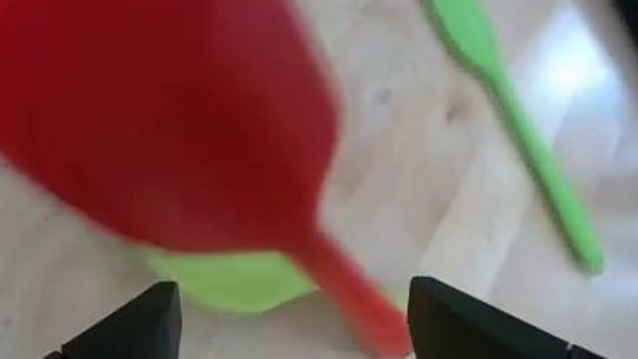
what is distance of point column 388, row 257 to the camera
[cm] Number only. 22.3
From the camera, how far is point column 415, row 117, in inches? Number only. 9.8
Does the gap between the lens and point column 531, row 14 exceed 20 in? no
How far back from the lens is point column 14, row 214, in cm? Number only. 12.8
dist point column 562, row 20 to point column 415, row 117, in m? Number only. 0.174
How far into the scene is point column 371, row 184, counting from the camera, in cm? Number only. 22.3
